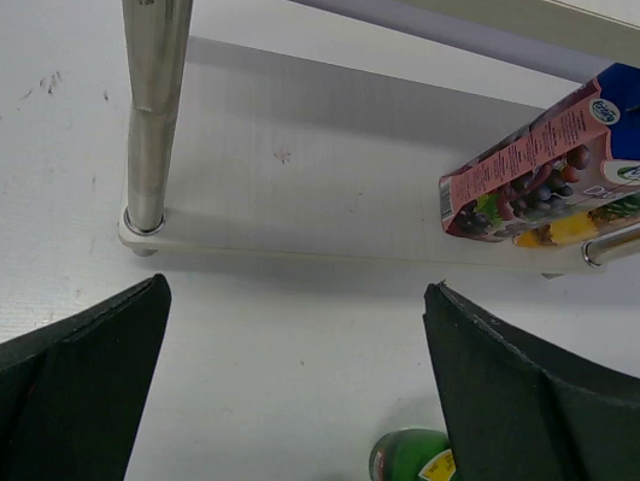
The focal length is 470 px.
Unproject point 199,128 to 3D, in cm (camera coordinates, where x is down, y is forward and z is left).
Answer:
(-9.5, 39.7, 10.2)

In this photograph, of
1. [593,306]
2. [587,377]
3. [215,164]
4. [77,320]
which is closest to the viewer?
[587,377]

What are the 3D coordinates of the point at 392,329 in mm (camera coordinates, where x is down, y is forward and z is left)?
(89, 476, -72)

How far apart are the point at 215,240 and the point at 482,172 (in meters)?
0.23

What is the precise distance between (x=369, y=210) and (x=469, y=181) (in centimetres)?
9.2

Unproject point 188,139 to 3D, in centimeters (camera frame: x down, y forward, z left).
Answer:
(-8.4, 39.1, 11.0)

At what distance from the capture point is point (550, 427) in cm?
7.2

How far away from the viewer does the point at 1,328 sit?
0.36 metres

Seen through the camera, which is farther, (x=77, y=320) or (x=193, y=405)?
(x=193, y=405)

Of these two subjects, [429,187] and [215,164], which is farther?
[429,187]

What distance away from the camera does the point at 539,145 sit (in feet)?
1.14

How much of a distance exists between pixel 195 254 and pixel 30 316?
0.458 feet

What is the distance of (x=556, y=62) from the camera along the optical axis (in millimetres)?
668

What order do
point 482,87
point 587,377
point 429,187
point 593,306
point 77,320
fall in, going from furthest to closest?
point 482,87 → point 593,306 → point 429,187 → point 77,320 → point 587,377

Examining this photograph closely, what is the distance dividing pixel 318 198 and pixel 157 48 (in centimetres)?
25.9

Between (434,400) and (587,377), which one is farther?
(434,400)

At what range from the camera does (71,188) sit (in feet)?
1.34

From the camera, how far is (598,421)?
0.196 ft

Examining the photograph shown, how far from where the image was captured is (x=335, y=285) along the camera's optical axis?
1.538ft

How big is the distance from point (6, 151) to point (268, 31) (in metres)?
0.29

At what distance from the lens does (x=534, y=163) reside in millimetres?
349

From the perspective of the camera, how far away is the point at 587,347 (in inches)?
21.90

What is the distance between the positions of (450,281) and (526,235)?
0.10 metres
